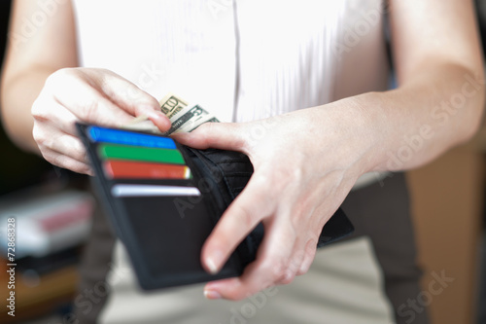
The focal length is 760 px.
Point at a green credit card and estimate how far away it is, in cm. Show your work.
Pixel: (140, 154)
Edge pixels: (98, 150), (183, 158)
Span in pixels = sqrt((183 - 98)^2 + (158 - 150)^2) = 85 px
Real span: about 7.4 cm
Depth = focal length * real span / span in pixels = 760 * 7.4 / 85 = 66.2 cm
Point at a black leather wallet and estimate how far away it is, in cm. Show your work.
Pixel: (176, 207)
Edge pixels: (94, 172), (329, 242)
Span in pixels = sqrt((329 - 94)^2 + (242 - 172)^2) = 245 px
Real span: about 21.3 cm
Depth = focal length * real span / span in pixels = 760 * 21.3 / 245 = 66.1 cm
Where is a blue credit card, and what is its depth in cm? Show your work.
Pixel: (129, 138)
Edge pixels: (87, 132), (175, 144)
Span in pixels = sqrt((175 - 87)^2 + (144 - 132)^2) = 89 px
Real span: about 7.7 cm
Depth = focal length * real span / span in pixels = 760 * 7.7 / 89 = 65.8 cm
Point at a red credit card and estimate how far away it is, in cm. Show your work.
Pixel: (144, 170)
Edge pixels: (103, 167), (190, 172)
Span in pixels = sqrt((190 - 103)^2 + (172 - 167)^2) = 87 px
Real span: about 7.5 cm
Depth = focal length * real span / span in pixels = 760 * 7.5 / 87 = 65.5 cm
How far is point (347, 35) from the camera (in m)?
0.863
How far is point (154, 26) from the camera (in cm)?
79.9
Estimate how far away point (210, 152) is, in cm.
74.4
